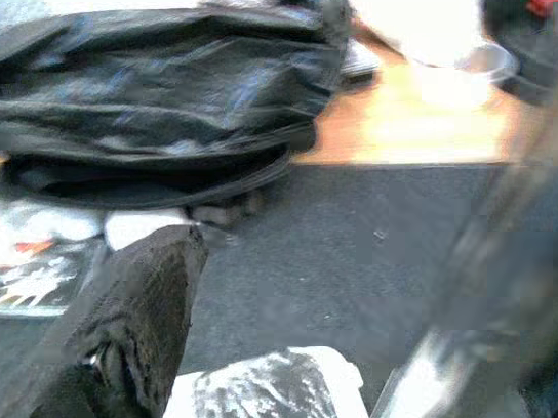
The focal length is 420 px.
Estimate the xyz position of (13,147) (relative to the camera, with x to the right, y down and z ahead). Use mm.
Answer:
(-229, -54, 366)

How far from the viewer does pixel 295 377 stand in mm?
290

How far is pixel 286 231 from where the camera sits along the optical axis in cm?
49.1

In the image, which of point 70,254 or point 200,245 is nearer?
point 200,245

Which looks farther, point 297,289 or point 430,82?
point 430,82

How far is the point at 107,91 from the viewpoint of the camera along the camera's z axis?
414 mm

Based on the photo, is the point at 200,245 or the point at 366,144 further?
the point at 366,144

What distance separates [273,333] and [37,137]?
0.905 feet

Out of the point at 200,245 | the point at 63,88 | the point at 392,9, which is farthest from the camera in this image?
the point at 392,9

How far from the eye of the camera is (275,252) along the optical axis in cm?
46.8

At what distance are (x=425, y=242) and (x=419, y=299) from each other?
0.080 metres

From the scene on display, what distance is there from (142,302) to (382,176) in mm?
515

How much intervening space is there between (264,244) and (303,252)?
0.046 meters

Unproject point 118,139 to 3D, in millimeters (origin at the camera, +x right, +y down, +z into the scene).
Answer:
(-160, -70, 422)

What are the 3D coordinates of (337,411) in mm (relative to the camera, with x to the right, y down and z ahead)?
(39, 133, 273)

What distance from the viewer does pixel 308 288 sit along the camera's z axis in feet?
1.416

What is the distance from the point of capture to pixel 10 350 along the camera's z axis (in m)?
0.401

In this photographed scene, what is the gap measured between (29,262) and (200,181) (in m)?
0.209

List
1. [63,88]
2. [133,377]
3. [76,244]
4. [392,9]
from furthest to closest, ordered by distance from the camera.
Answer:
1. [392,9]
2. [76,244]
3. [63,88]
4. [133,377]

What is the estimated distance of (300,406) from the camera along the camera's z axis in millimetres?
276

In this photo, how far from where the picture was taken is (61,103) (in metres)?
0.407

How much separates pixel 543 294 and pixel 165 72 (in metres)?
0.395

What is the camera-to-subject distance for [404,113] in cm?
67.6
